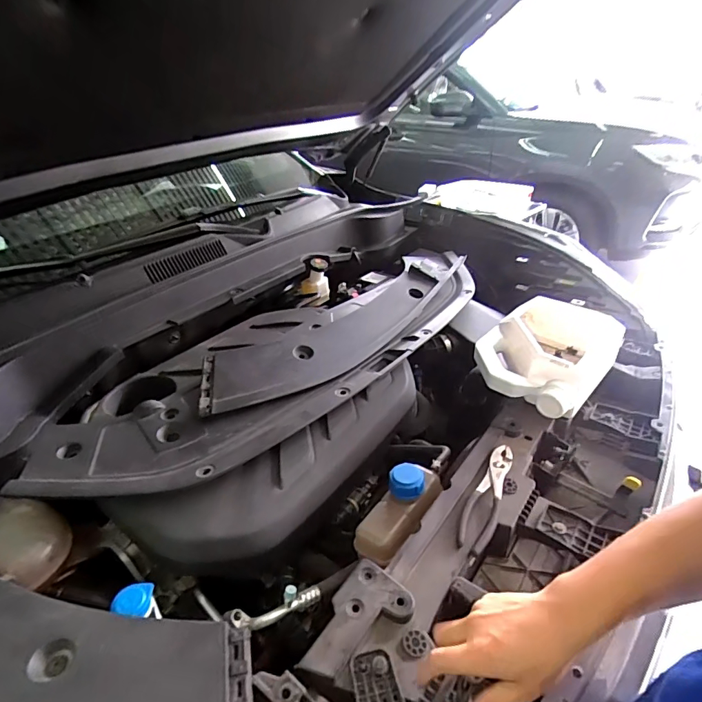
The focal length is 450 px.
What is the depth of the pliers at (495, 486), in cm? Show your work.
Edges: (507, 445), (474, 556)
True size parallel to the image plane ≈ 17.2 cm
Size in pixels = √((507 - 474)² + (556 - 445)²) = 116 px
Depth = focal length × true size / size in pixels = 450 × 17.2 / 116 = 66.7 cm
